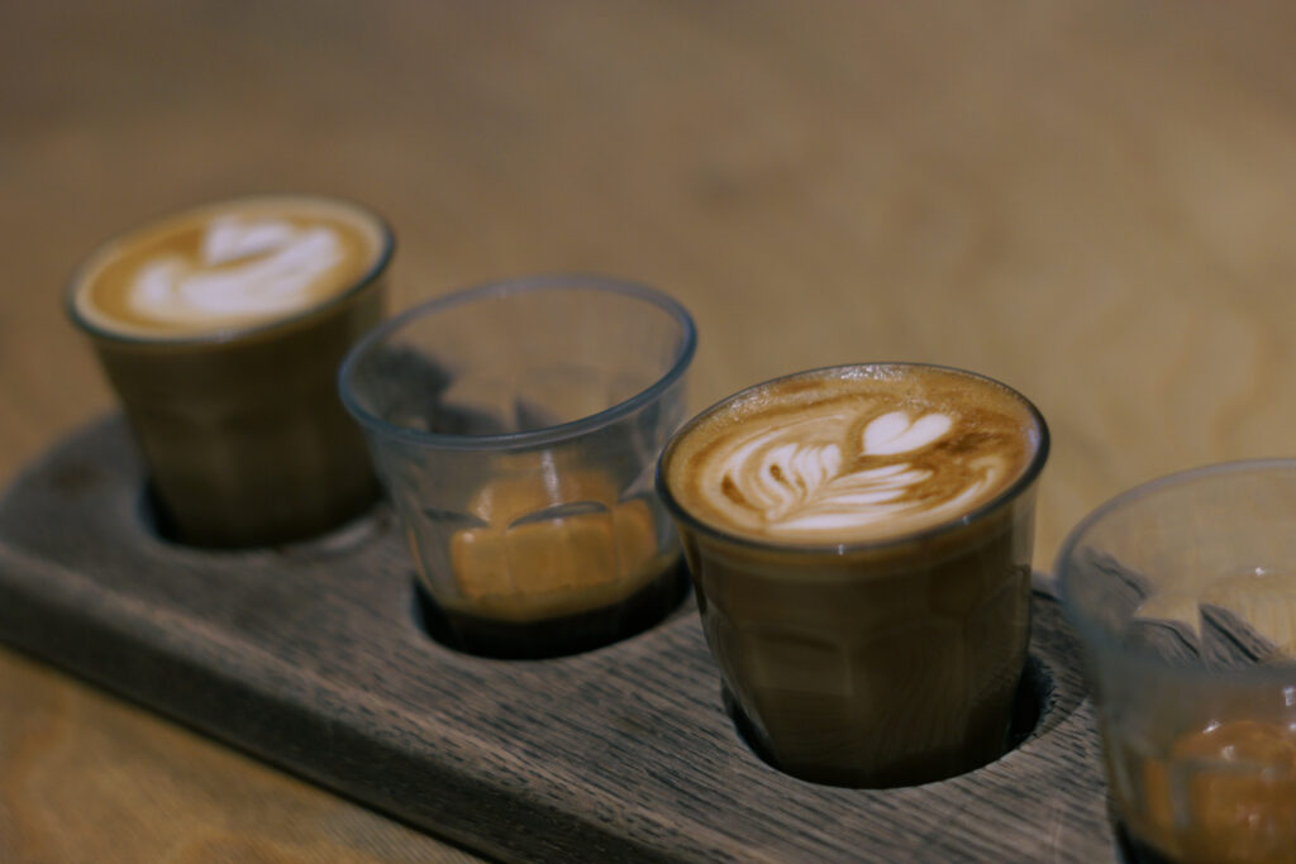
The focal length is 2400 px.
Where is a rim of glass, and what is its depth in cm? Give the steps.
Location: (877, 543)
Edges: (660, 492), (1044, 453)
Apparent span = √((1044 − 660)² + (492 − 453)²) = 386 px
True span ≈ 6.5 cm
Distance = focal length × true span ÷ apparent span = 2400 × 6.5 ÷ 386 = 40.4 cm
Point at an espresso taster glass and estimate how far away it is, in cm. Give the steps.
Location: (861, 586)
Edges: (825, 372), (900, 784)
Apparent span = √((900 − 825)² + (784 − 372)²) = 419 px
True span ≈ 7.3 cm
Distance = focal length × true span ÷ apparent span = 2400 × 7.3 ÷ 419 = 41.8 cm
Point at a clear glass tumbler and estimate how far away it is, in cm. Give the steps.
Location: (529, 457)
Edges: (508, 281), (552, 654)
Apparent span = √((552 − 508)² + (654 − 281)²) = 376 px
True span ≈ 7.6 cm
Distance = focal length × true span ÷ apparent span = 2400 × 7.6 ÷ 376 = 48.5 cm
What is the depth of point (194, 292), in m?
0.559
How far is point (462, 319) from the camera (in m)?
0.522
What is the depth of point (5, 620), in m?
0.548
